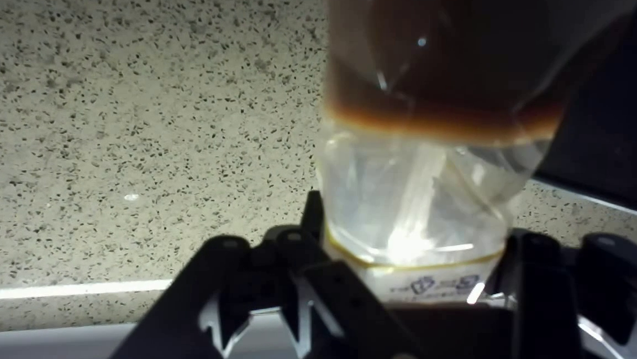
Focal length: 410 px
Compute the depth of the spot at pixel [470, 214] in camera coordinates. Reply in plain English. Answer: It's 14.8 cm away.
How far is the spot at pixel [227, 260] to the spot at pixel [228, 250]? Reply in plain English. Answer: The distance is about 0.4 cm.
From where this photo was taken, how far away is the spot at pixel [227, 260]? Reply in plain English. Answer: About 11.0 cm.
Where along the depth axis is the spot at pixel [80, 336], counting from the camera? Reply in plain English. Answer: Roughly 33.4 cm.
